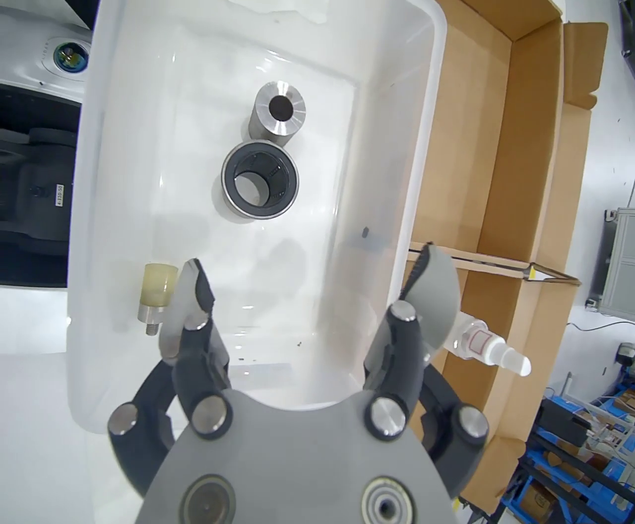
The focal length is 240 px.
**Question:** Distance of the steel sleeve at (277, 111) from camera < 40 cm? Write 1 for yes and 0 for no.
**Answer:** 1

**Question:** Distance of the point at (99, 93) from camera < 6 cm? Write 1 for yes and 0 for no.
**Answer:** 0

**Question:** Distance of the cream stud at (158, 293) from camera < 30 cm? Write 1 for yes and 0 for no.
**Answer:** 1

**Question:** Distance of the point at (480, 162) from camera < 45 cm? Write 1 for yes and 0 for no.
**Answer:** 1

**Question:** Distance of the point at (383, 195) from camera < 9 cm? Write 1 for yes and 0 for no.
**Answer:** 0

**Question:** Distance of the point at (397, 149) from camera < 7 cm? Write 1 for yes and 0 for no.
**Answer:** 0

